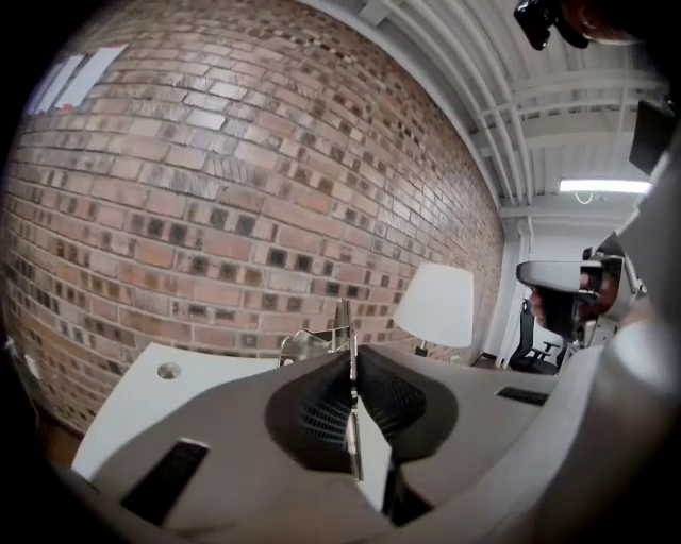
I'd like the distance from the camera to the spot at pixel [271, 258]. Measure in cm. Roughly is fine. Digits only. 39
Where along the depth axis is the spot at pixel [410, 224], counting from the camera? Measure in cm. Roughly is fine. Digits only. 66
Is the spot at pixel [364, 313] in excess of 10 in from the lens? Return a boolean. True
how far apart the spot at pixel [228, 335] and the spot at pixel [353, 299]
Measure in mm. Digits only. 395
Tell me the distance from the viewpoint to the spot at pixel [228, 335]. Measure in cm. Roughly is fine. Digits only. 34
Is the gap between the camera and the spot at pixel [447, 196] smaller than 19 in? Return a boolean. False
